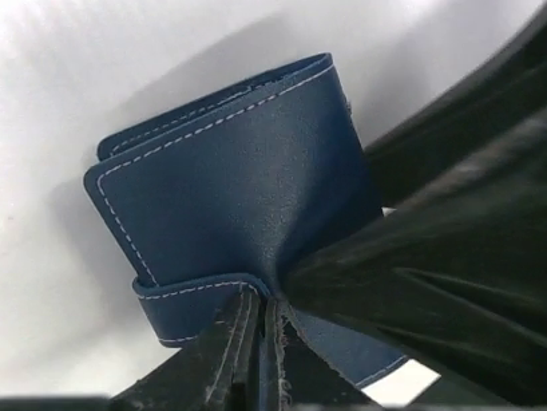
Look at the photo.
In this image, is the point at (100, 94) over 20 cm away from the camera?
No.
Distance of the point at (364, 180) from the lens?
16.0 cm.
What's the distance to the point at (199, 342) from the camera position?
10.2 cm from the camera.
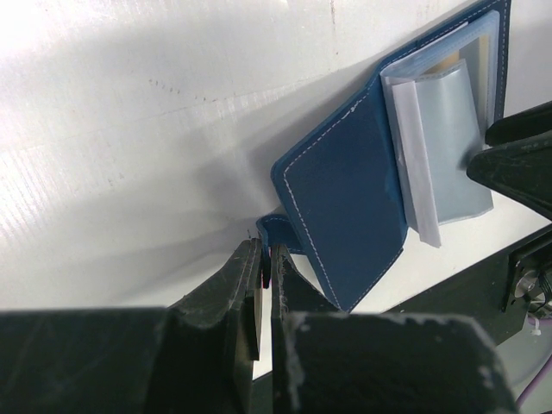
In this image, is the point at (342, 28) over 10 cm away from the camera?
Yes.
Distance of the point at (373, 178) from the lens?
16.8 cm.
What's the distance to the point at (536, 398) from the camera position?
47.8 cm from the camera.
